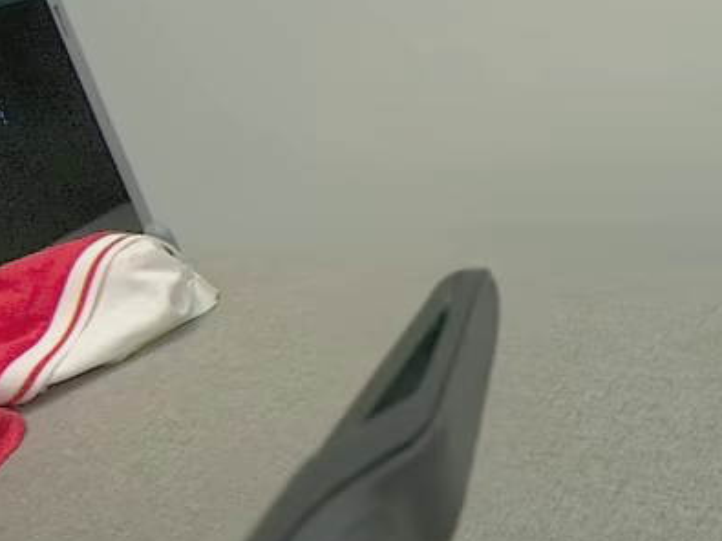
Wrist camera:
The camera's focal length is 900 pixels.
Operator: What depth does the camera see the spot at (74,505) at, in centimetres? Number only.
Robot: 41.8
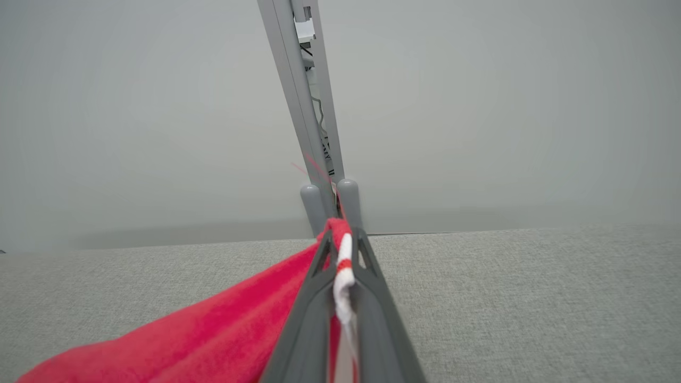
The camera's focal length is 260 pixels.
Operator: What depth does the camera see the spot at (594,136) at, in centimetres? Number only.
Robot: 39.0
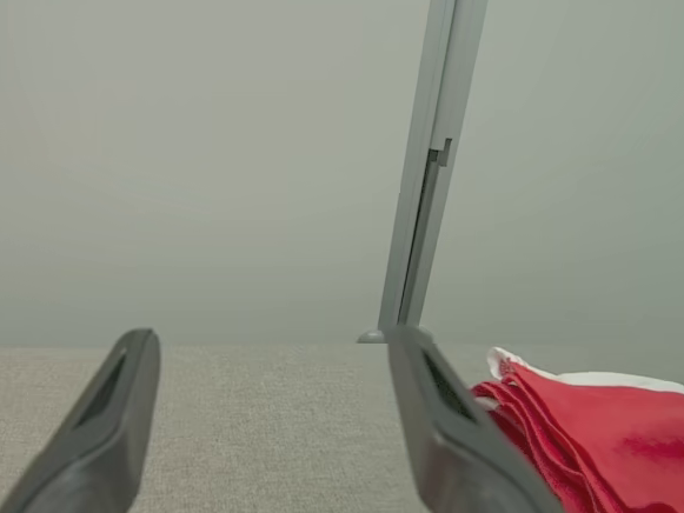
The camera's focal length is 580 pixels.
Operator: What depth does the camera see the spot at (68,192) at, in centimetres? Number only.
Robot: 62.8
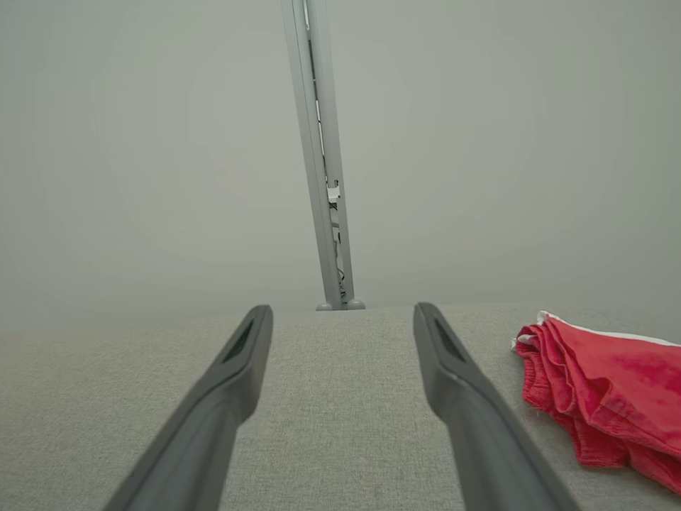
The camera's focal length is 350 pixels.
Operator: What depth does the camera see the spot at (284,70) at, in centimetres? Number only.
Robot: 61.9
